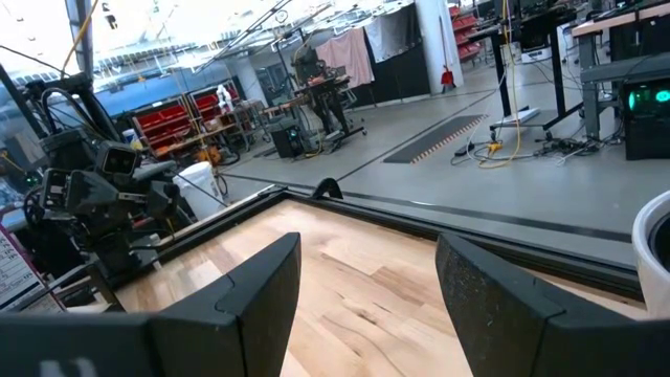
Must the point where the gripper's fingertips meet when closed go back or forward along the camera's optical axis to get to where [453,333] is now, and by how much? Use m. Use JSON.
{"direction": "forward", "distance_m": 0.192}

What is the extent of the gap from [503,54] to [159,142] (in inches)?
210.36

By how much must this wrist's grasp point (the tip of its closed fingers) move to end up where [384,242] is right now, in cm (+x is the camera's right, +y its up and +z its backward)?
(5.4, -5.5, -38.2)

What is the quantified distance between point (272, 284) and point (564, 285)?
328 millimetres

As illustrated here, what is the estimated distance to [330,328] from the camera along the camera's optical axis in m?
0.362

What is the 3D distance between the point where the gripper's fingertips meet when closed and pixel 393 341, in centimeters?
24.4

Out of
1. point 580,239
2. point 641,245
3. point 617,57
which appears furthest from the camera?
point 617,57

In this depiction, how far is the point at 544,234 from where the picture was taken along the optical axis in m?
1.795

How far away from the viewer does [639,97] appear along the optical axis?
84.64 inches

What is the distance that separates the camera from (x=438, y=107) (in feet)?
18.322

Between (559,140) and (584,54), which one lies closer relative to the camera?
(584,54)

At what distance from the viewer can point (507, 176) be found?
100.98 inches

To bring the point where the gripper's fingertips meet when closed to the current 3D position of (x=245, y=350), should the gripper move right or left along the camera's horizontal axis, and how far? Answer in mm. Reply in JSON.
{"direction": "left", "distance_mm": 27}

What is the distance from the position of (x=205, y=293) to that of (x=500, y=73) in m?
3.776

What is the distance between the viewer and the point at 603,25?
220.9 cm

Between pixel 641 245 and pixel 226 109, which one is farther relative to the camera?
pixel 226 109

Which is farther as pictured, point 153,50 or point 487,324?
point 153,50

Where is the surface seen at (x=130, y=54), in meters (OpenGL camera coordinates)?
(-3.307, 2.154, -5.294)

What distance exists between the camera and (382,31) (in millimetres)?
6279

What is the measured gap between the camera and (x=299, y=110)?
19.352 feet

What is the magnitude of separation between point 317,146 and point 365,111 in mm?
2004

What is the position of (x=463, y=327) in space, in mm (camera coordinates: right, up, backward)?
(32, -35, -88)

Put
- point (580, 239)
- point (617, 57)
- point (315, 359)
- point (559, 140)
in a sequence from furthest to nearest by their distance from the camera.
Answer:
point (559, 140) → point (617, 57) → point (580, 239) → point (315, 359)

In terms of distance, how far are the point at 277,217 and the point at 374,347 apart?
1.497ft

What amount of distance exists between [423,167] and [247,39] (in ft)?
13.881

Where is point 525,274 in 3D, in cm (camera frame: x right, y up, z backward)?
(4.2, -1.9, -7.6)

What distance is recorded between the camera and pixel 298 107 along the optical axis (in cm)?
590.9
